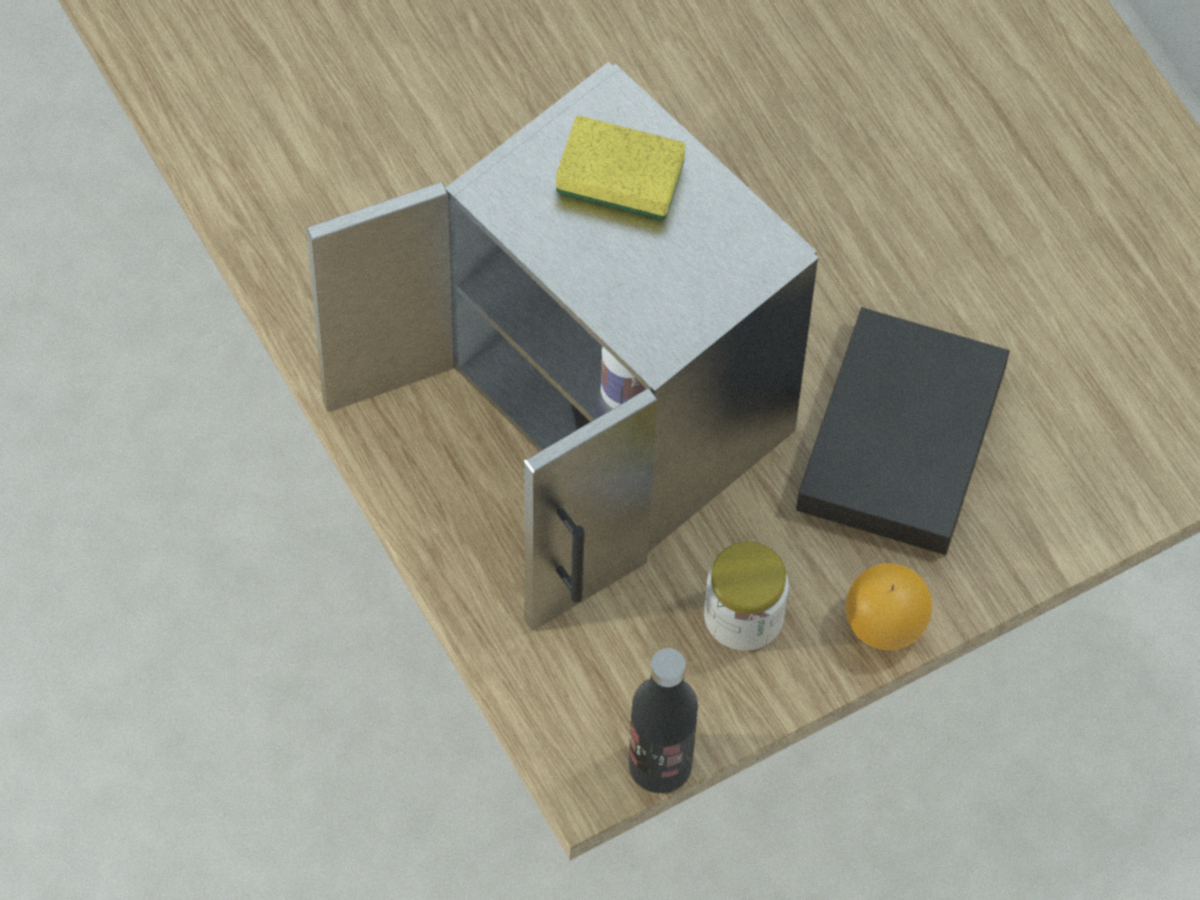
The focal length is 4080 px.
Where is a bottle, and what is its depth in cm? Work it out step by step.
Position in the image: (663, 726)
Edges: (631, 718), (696, 723)
Span in the image = √((696 − 631)² + (723 − 718)²) = 65 px
Actual span ≈ 5.9 cm
Distance from the camera = focal length × actual span / span in the image = 4080 × 5.9 / 65 = 370.3 cm
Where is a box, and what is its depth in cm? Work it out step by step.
Position in the image: (902, 431)
Edges: (827, 406), (978, 454)
Span in the image = √((978 − 827)² + (454 − 406)²) = 158 px
Actual span ≈ 15.2 cm
Distance from the camera = focal length × actual span / span in the image = 4080 × 15.2 / 158 = 392.5 cm
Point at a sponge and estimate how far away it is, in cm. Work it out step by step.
Position in the image: (620, 167)
Edges: (563, 152), (677, 181)
Span in the image = √((677 − 563)² + (181 − 152)²) = 118 px
Actual span ≈ 10.6 cm
Distance from the camera = focal length × actual span / span in the image = 4080 × 10.6 / 118 = 366.5 cm
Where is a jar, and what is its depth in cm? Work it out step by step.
Position in the image: (746, 596)
Edges: (706, 591), (786, 600)
Span in the image = √((786 − 706)² + (600 − 591)²) = 81 px
Actual span ≈ 7.5 cm
Distance from the camera = focal length × actual span / span in the image = 4080 × 7.5 / 81 = 377.8 cm
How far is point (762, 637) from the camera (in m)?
3.833
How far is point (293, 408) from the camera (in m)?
5.013
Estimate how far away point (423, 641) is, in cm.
487.5
